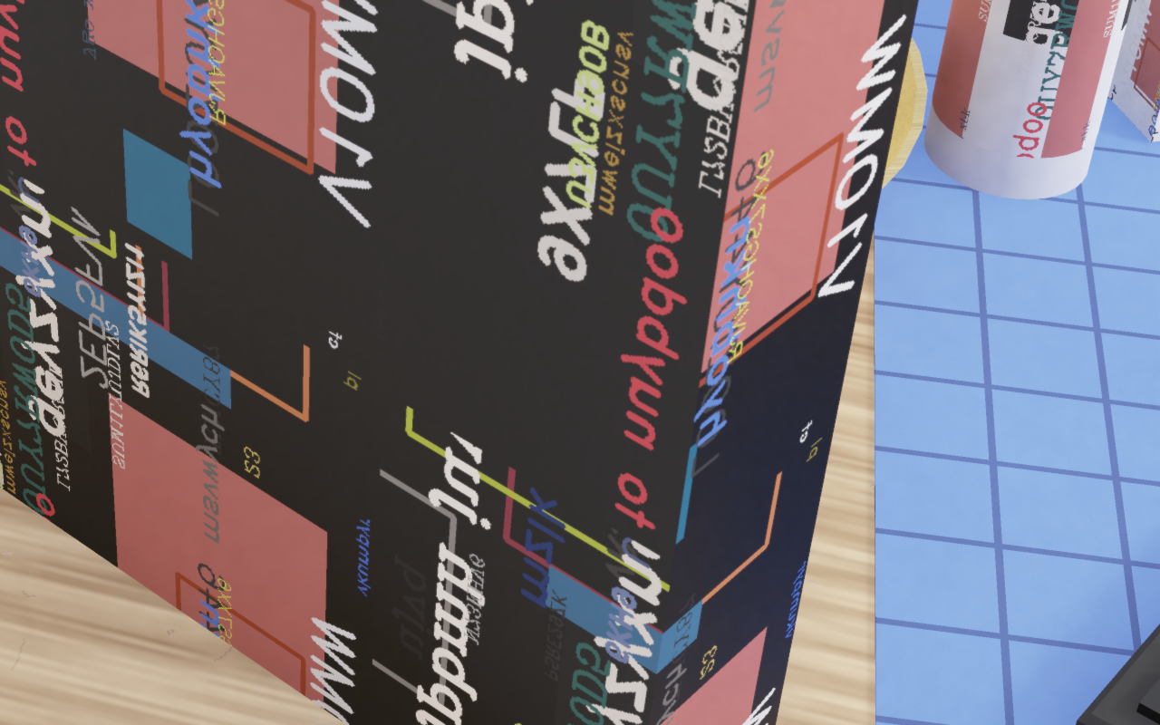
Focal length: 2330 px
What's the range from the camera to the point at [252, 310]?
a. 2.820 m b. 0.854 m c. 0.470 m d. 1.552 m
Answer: c
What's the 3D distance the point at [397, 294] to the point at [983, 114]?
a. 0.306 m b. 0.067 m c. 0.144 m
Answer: a
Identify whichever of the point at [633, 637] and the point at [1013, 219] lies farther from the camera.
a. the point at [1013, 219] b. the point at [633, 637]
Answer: a
